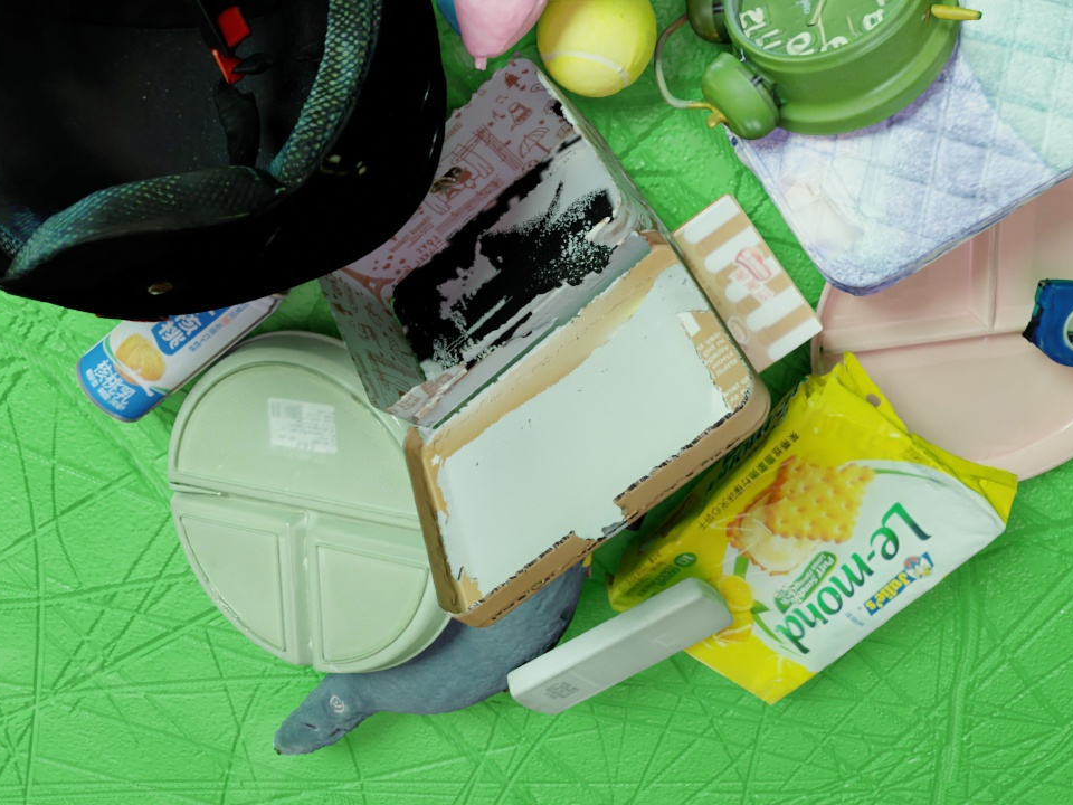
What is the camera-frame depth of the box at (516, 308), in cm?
53.0
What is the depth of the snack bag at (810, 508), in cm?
68.0
